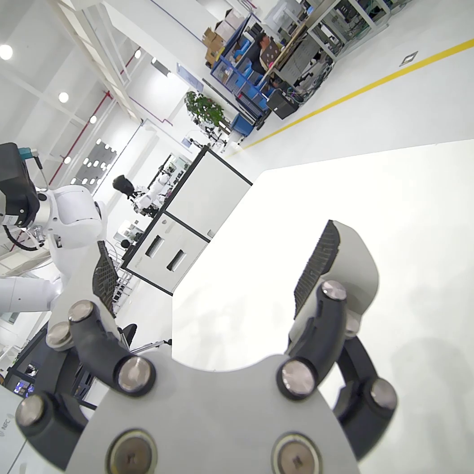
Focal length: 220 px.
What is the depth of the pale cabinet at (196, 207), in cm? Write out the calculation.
True size: about 71.2 cm
Edges: (144, 280), (229, 164)
Apparent size = sqrt((229 - 144)^2 + (280 - 164)^2) = 144 px
Distance = focal length * true size / apparent size = 220 * 71.2 / 144 = 108.8 cm
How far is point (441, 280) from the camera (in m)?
0.177
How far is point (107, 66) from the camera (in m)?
3.830
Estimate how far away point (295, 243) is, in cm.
39.9
